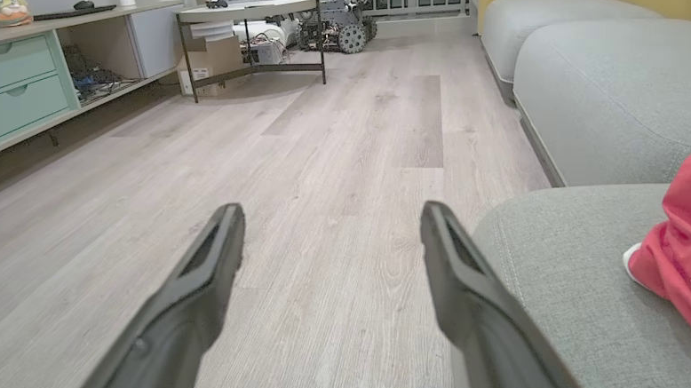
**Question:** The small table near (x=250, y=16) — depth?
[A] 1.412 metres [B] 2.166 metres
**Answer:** B

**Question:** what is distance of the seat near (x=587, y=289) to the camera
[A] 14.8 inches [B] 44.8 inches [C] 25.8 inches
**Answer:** A

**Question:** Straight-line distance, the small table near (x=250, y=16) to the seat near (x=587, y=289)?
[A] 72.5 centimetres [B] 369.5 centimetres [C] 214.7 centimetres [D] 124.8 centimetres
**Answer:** C

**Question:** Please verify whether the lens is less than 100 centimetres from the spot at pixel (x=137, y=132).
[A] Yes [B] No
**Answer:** B

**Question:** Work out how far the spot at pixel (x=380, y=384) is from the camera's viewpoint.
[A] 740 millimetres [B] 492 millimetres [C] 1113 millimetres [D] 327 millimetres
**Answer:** A

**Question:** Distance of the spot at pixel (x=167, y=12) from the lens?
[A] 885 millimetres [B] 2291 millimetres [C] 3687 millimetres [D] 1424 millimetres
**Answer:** B

